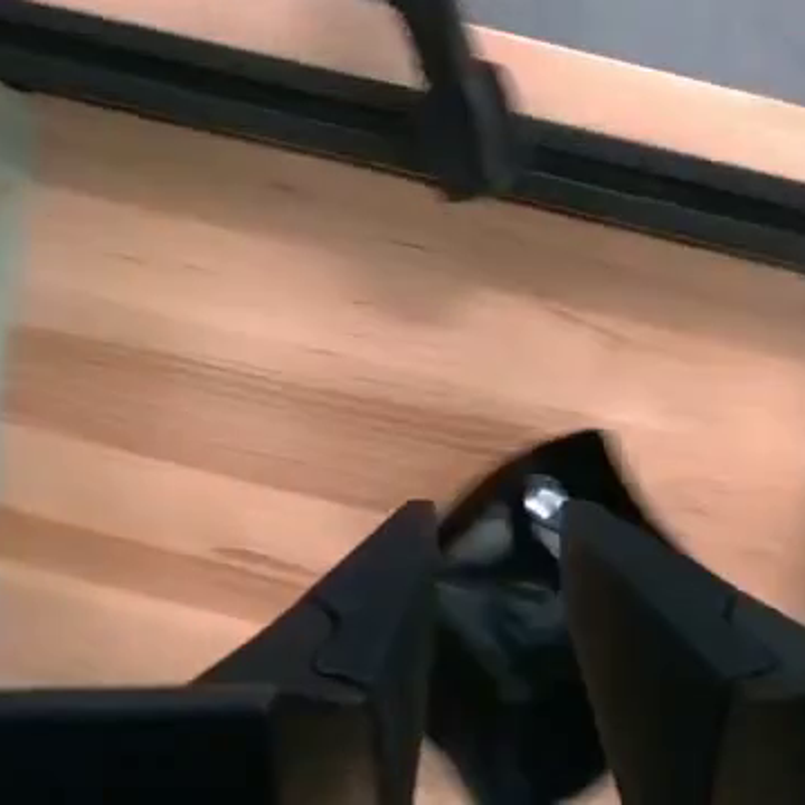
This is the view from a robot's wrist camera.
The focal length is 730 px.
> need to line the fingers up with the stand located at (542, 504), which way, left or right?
right
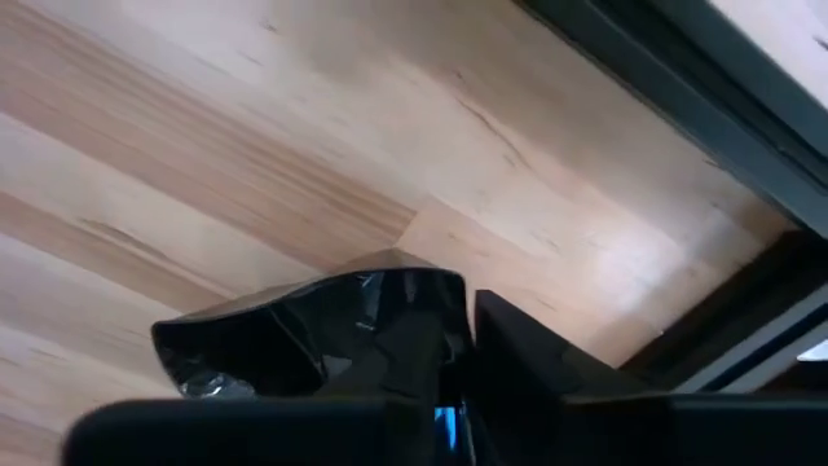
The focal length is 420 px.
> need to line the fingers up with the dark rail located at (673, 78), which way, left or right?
right
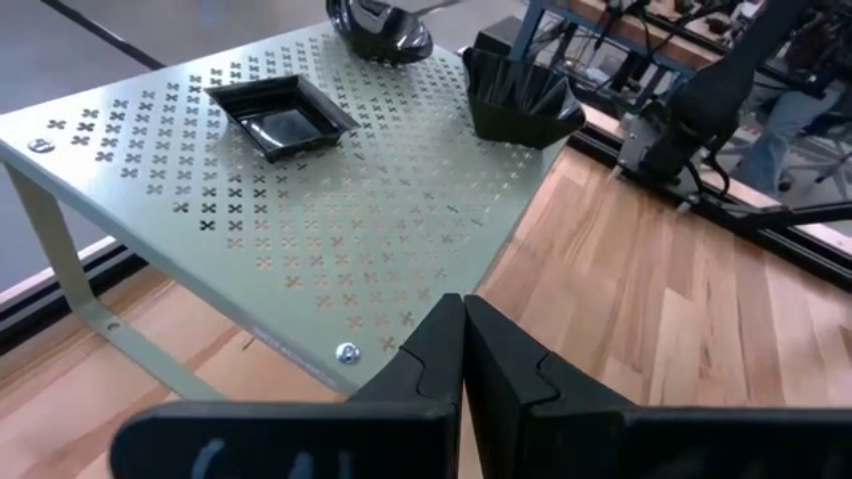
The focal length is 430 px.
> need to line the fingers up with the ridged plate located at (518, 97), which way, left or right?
right
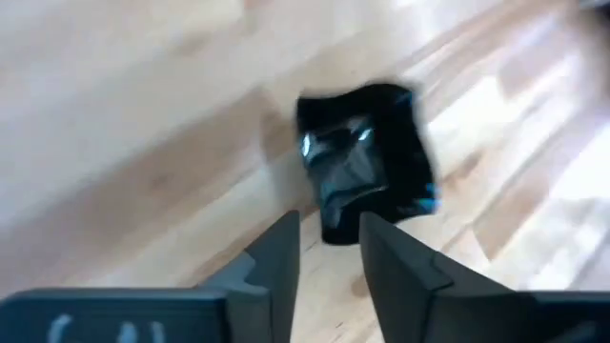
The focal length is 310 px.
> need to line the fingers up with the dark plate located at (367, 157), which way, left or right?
right
